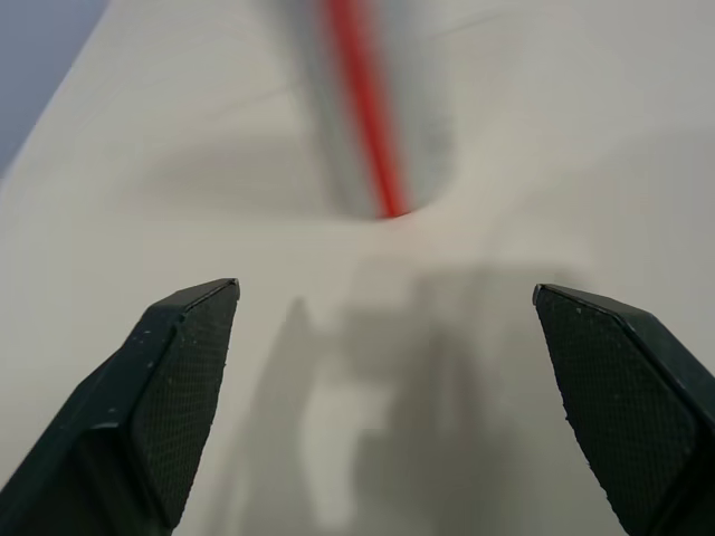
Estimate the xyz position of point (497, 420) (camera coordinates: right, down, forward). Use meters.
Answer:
(0.039, 0.042, 0.122)

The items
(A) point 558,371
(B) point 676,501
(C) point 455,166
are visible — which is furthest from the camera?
(C) point 455,166

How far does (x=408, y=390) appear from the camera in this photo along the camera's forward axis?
139 mm

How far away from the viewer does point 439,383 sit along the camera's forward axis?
0.137 metres

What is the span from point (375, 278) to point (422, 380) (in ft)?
0.152

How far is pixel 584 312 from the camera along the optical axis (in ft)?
0.269

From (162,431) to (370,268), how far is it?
0.117m

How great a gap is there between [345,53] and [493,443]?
0.115m

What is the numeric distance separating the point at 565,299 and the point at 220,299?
0.072 m

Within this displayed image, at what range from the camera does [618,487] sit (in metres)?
0.072

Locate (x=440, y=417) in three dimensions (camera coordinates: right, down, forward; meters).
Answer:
(0.024, 0.044, 0.130)

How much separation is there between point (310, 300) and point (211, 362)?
88 mm

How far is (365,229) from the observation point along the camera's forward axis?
0.187 meters

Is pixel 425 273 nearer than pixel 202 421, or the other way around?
pixel 202 421

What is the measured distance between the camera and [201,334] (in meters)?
0.081

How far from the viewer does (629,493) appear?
6.8cm

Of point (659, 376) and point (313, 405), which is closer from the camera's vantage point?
point (659, 376)

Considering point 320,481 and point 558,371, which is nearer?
point 558,371

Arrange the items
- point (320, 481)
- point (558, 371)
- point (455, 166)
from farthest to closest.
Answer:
1. point (455, 166)
2. point (320, 481)
3. point (558, 371)

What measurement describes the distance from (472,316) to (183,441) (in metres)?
0.102

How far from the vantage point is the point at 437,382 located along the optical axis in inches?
5.41

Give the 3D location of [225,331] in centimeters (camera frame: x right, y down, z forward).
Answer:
(-2.9, 1.3, 9.6)

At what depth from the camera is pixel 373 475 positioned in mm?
126
